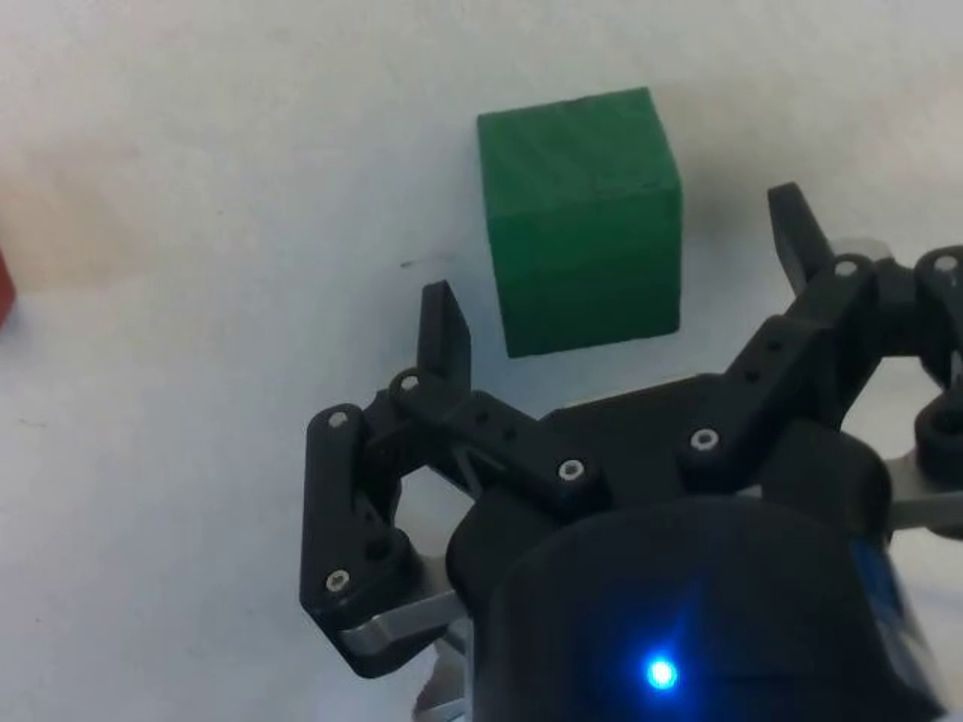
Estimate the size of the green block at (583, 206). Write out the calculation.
True size: about 6.7 cm
Edges: (567, 101), (606, 343)
Apparent size = sqrt((606 - 567)^2 + (343 - 101)^2) = 245 px
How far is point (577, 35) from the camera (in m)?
0.243
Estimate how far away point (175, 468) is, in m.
0.351
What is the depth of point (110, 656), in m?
0.440
